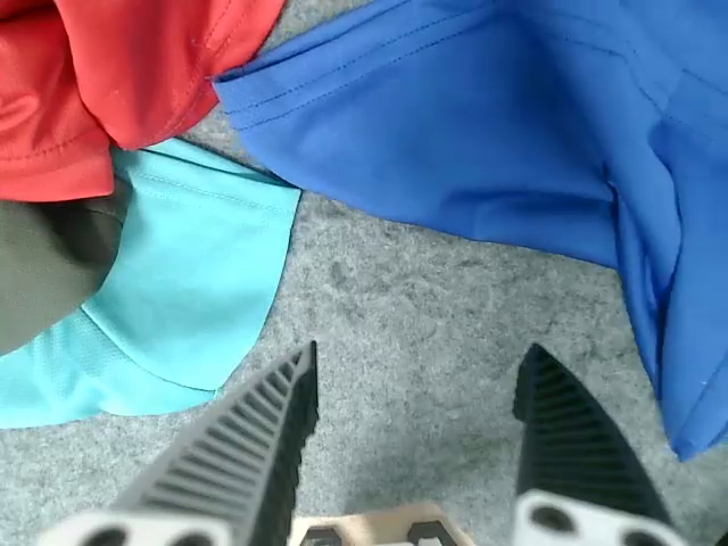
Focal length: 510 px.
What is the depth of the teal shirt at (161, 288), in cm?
22.3
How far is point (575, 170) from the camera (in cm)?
21.7
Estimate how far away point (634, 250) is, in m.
0.218
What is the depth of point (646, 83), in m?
0.211
